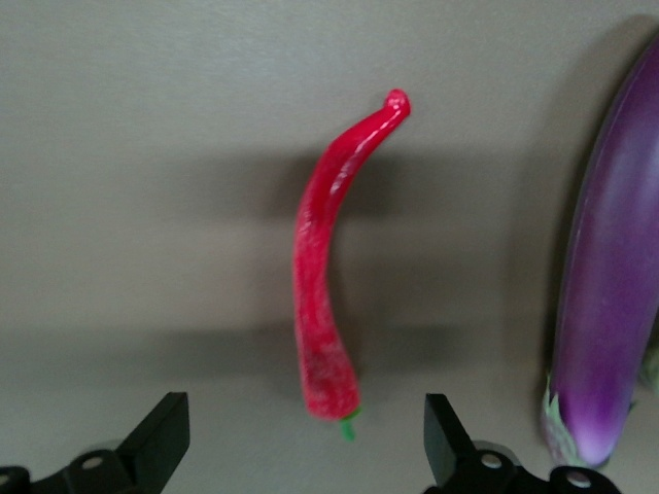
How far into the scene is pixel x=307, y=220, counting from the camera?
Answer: Seen from the camera, pixel x=307, y=220 lies at a depth of 17.6 cm.
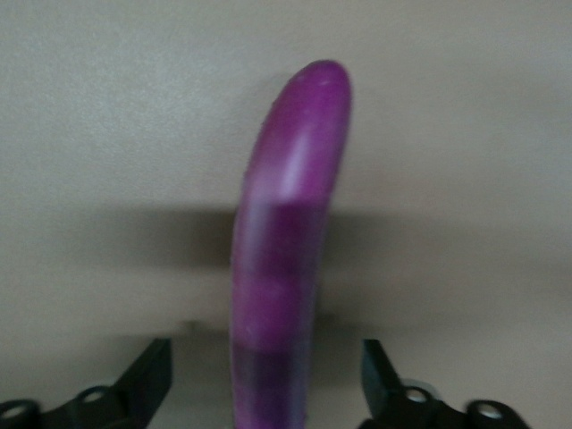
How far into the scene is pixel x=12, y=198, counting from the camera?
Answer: Seen from the camera, pixel x=12, y=198 lies at a depth of 14.9 cm.
